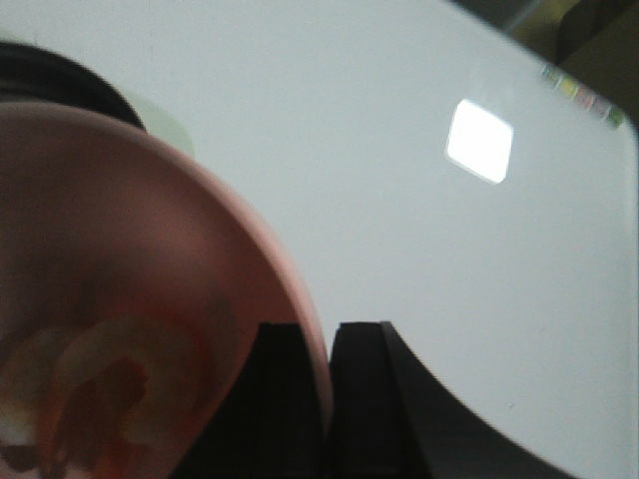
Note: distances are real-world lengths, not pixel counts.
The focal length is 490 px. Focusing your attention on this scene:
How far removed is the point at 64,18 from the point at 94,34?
0.95 inches

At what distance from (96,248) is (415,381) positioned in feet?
0.387

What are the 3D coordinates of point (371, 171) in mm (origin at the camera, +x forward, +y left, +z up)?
(479, -54, 55)

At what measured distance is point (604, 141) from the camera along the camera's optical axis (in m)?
0.645

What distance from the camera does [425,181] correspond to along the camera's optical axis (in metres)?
0.502

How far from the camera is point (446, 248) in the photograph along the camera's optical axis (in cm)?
48.1

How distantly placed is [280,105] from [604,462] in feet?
1.487

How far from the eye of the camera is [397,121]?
51.6 cm

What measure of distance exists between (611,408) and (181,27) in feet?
1.803

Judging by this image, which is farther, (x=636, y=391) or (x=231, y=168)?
(x=636, y=391)

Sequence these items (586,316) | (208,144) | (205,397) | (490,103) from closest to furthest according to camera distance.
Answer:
(205,397)
(208,144)
(586,316)
(490,103)

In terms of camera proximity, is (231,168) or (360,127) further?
(360,127)

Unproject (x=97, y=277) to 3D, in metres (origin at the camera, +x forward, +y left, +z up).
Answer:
(0.166, 0.074, -0.017)

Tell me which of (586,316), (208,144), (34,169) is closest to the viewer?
(34,169)

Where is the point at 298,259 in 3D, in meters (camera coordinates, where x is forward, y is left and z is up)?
(0.414, 0.016, -0.027)

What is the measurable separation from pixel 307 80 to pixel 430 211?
17.9cm

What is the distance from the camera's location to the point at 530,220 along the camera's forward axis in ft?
1.772

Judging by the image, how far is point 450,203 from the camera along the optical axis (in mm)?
504

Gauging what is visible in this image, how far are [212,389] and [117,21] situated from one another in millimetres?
367

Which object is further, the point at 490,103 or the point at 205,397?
the point at 490,103

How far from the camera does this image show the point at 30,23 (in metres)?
0.384

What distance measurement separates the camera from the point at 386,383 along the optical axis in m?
0.093

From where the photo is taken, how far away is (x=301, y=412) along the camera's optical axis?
0.273 feet
